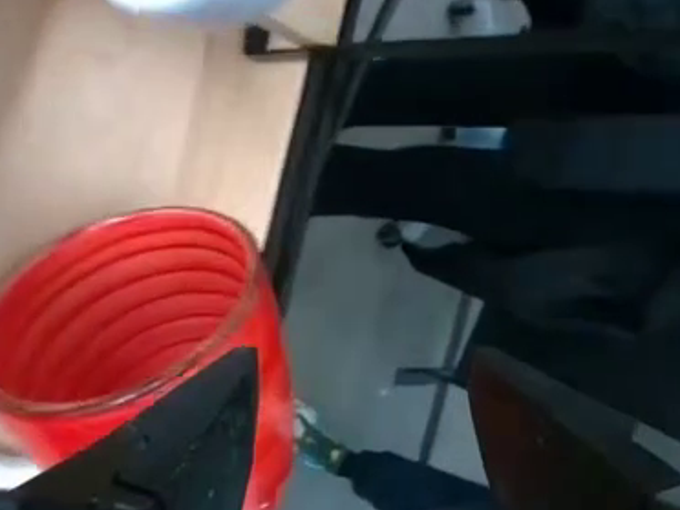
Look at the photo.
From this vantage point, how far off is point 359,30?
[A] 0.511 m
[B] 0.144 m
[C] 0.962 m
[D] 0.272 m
D
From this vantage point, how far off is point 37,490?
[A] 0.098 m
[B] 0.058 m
B
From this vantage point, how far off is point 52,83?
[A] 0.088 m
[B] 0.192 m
B
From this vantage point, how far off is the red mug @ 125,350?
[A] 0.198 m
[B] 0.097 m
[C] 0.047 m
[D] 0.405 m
A
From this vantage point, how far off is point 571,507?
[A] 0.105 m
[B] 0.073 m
B
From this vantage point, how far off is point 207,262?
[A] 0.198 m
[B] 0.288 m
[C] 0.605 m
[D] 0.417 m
A
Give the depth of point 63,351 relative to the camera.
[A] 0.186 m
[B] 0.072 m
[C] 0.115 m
A
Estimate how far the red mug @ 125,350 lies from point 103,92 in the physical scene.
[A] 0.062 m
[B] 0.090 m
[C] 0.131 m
B
